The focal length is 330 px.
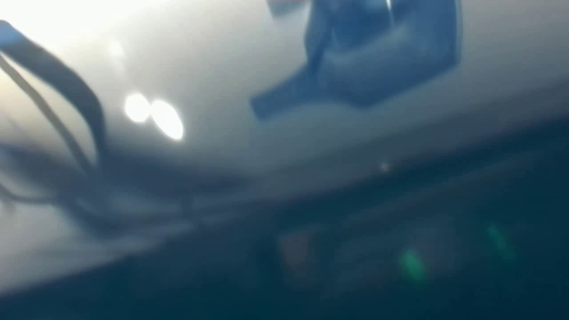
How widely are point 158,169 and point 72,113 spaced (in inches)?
3.02

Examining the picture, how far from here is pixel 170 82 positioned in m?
0.243

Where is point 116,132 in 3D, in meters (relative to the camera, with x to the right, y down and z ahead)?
(-0.136, -0.024, 0.262)

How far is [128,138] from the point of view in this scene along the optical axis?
0.874 ft

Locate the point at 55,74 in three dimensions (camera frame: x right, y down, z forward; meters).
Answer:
(-0.162, -0.062, 0.229)

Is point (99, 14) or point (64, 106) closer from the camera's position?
point (99, 14)

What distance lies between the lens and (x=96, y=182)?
0.287m

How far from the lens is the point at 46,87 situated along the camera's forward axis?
233mm

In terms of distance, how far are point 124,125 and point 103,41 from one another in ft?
0.214

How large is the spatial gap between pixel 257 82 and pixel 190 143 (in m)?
0.078

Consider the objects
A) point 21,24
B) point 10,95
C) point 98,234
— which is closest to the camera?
point 21,24

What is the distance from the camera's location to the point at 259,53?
0.236 m

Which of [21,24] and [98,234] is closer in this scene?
[21,24]

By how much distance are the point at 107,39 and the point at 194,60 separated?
5.8 cm

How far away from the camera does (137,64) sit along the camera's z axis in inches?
9.15

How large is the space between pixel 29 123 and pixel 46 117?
1.4cm

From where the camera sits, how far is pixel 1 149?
0.256 meters

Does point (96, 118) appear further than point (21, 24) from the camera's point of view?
Yes

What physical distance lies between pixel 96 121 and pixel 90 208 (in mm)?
96

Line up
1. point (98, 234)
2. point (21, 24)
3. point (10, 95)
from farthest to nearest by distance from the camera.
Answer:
point (98, 234)
point (10, 95)
point (21, 24)

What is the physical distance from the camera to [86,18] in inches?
8.31

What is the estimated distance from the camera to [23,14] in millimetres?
205

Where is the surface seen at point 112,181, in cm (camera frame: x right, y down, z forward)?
(-15.4, 1.7, 28.8)
